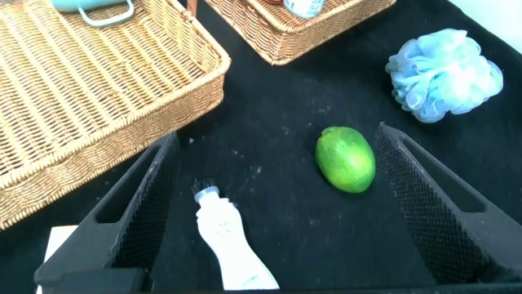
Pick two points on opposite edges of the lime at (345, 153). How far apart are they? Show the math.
True size ≈ 7.3 cm
Edges: (345, 127), (345, 190)
Apparent size = 190 − 127 = 63 px
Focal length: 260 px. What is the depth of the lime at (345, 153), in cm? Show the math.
Distance = focal length × true size / apparent size = 260 × 7.3 / 63 = 30.1 cm
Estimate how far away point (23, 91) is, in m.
0.301
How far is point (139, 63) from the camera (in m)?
0.353
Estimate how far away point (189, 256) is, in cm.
26.4
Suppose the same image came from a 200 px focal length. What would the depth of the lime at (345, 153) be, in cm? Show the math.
Distance = focal length × true size / apparent size = 200 × 7.3 / 63 = 23.2 cm
